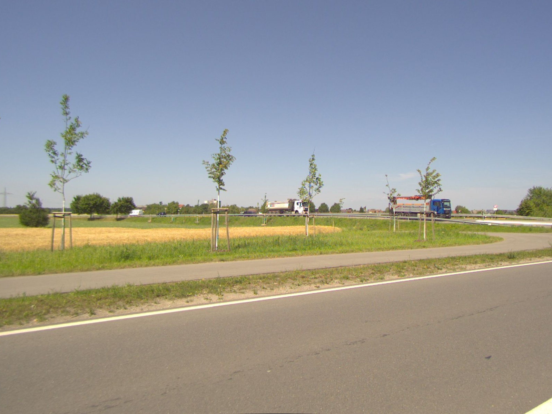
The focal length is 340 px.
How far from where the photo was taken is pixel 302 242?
52.7 feet

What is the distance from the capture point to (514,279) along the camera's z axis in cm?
727

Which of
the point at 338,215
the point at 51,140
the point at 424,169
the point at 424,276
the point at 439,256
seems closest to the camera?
the point at 424,276

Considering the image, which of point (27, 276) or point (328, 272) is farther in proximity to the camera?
point (27, 276)

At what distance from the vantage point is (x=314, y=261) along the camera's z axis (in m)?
10.7

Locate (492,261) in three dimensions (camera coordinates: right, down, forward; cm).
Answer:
(631, 152, 981)

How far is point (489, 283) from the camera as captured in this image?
270 inches

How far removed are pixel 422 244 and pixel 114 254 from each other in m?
13.7

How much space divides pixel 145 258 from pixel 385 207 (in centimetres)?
4997

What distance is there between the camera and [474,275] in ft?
24.8

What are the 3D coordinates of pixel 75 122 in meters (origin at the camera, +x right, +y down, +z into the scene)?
(-8.55, -3.48, 14.61)

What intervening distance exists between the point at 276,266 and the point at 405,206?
156 ft

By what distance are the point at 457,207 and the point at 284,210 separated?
31.9 meters

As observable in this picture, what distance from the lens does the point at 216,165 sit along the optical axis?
13693 mm

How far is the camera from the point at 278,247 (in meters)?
14.3

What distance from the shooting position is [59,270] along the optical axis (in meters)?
9.12

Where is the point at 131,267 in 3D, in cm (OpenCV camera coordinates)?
(-408, 166, 965)

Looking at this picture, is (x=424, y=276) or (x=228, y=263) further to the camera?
(x=228, y=263)

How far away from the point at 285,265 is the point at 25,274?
6745mm

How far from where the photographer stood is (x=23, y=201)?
6260 centimetres

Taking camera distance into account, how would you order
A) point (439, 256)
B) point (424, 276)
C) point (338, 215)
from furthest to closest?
1. point (338, 215)
2. point (439, 256)
3. point (424, 276)

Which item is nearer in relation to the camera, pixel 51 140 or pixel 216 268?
pixel 216 268

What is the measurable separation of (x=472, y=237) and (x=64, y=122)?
22.0 meters
